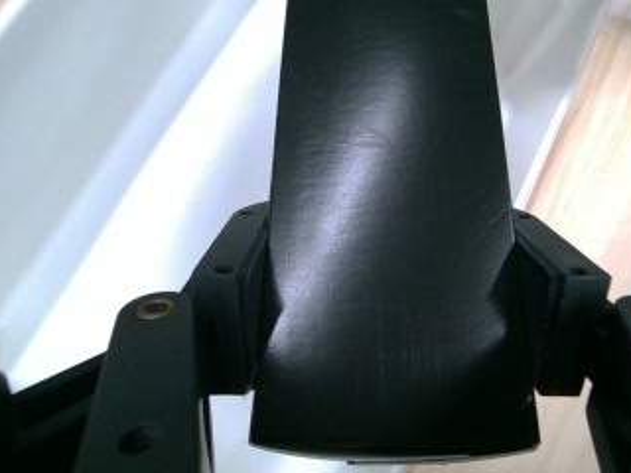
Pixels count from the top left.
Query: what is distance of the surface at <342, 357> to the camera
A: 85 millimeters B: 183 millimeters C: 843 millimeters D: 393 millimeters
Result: A
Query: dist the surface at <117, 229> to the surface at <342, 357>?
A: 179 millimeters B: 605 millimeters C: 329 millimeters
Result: A
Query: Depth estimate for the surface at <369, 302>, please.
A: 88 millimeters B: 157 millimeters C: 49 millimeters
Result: A
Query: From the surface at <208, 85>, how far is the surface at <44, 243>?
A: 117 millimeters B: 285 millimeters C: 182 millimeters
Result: A
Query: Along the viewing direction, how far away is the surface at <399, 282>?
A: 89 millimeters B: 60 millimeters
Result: A
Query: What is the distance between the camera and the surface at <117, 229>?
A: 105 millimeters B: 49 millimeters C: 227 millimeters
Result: C
